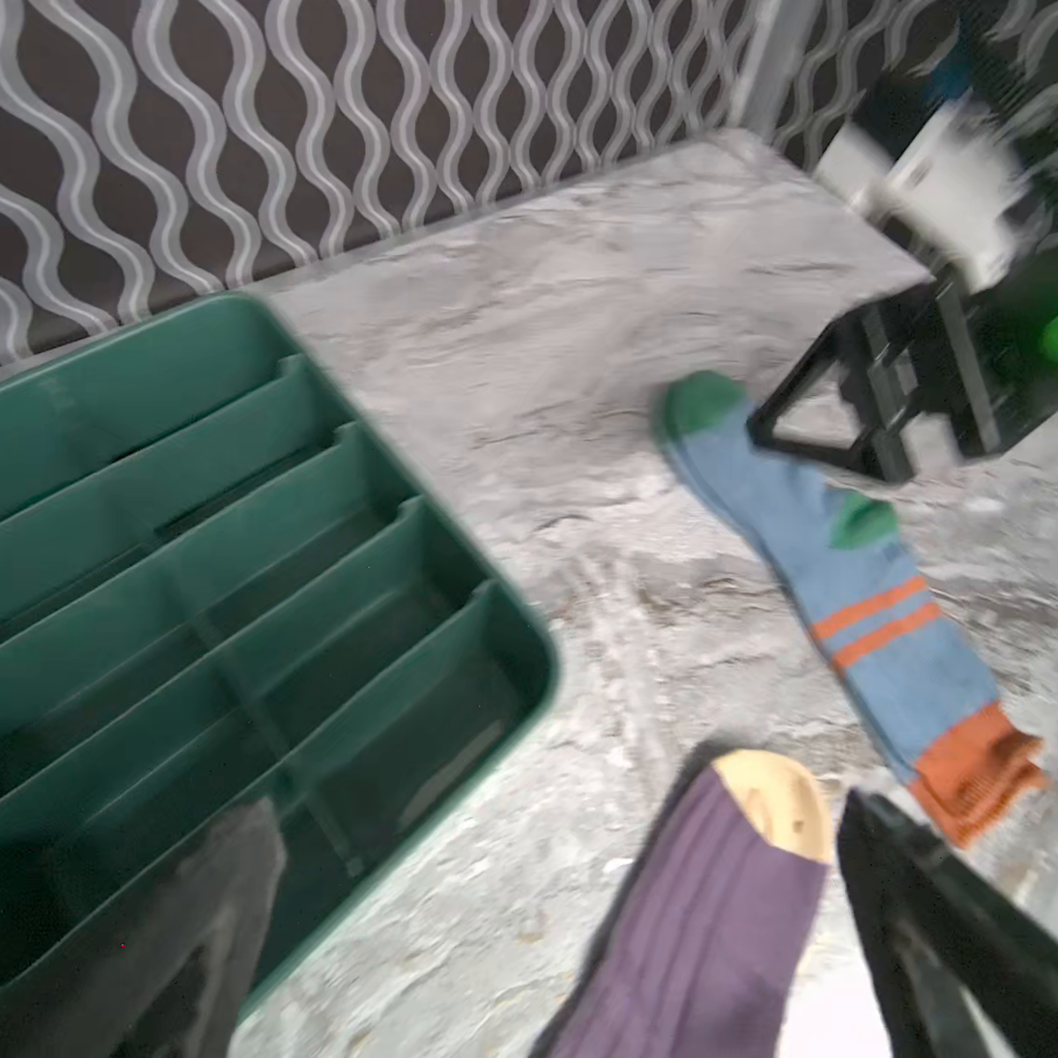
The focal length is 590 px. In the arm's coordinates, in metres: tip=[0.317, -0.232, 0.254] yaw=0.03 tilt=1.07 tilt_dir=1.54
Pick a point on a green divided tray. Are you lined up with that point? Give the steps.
Green divided tray: pixel (145, 607)
Going straight down, the gripper lands at: (503, 907)
Offset right in the image ≈ -0.189 m
Offset up in the image ≈ 0.121 m
Image right, in the arm's axes = (cos(yaw), sin(yaw)) = (cos(0.03), sin(0.03)) = (1.000, 0.030)
Image up, in the arm's axes = (-sin(yaw), cos(yaw)) = (-0.030, 1.000)
Move = offset right × image right + offset up × image up = -0.189 × (1.000, 0.030) + 0.121 × (-0.030, 1.000) = (-0.193, 0.115) m
Target = tip + move = (0.317, -0.232) + (-0.193, 0.115) = (0.124, -0.117) m
Distance to move = √((-0.193)² + 0.115²) = 0.225 m
Lined up (within 0.02 m)? 0.225 ≥ 0.02, so no
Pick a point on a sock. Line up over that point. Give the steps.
Sock: pixel (826, 534)
Going straight down, the gripper lands at: (503, 907)
Offset right in the image ≈ 0.219 m
Offset up in the image ≈ 0.208 m
Image right, in the arm's axes = (cos(yaw), sin(yaw)) = (cos(0.03), sin(0.03)) = (1.000, 0.030)
Image up, in the arm's axes = (-sin(yaw), cos(yaw)) = (-0.030, 1.000)
Move = offset right × image right + offset up × image up = 0.219 × (1.000, 0.030) + 0.208 × (-0.030, 1.000) = (0.213, 0.215) m
Target = tip + move = (0.317, -0.232) + (0.213, 0.215) = (0.530, -0.017) m
Distance to move = √(0.213² + 0.215²) = 0.303 m
Lined up already (within 0.02 m)? 0.303 ≥ 0.02, so no
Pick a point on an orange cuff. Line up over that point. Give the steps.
Orange cuff: pixel (979, 769)
Going straight down, the gripper lands at: (503, 907)
Offset right in the image ≈ 0.276 m
Offset up in the image ≈ 0.062 m
Image right, in the arm's axes = (cos(yaw), sin(yaw)) = (cos(0.03), sin(0.03)) = (1.000, 0.030)
Image up, in the arm's axes = (-sin(yaw), cos(yaw)) = (-0.030, 1.000)
Move = offset right × image right + offset up × image up = 0.276 × (1.000, 0.030) + 0.062 × (-0.030, 1.000) = (0.274, 0.070) m
Target = tip + move = (0.317, -0.232) + (0.274, 0.070) = (0.591, -0.162) m
Distance to move = √(0.274² + 0.070²) = 0.283 m
Lined up already (within 0.02 m)? 0.283 ≥ 0.02, so no
